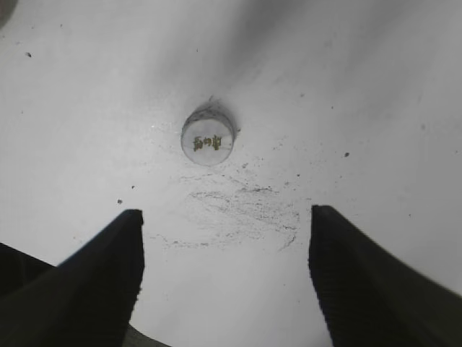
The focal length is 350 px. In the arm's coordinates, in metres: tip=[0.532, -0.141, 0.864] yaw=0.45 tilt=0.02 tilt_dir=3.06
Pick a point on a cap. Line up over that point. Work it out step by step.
Cap: at (208, 141)
Going straight down, the gripper lands at: (229, 148)
Error right in the image ≈ -0.011 m
Error up in the image ≈ 0.004 m
Image right, in the arm's axes = (cos(yaw), sin(yaw)) = (cos(0.45), sin(0.45)) = (0.900, 0.435)
Image up, in the arm's axes = (-sin(yaw), cos(yaw)) = (-0.435, 0.900)
Move = error right · image right + error up · image up = -0.011 · (0.900, 0.435) + 0.004 · (-0.435, 0.900) = (-0.012, -0.001) m
New position = tip + move = (0.532, -0.141) + (-0.012, -0.001) = (0.520, -0.142) m
Length of the move = √((-0.012)² + (-0.001)²) = 0.012 m
Lined up already (within 0.02 m)? 0.012 < 0.02, so yes
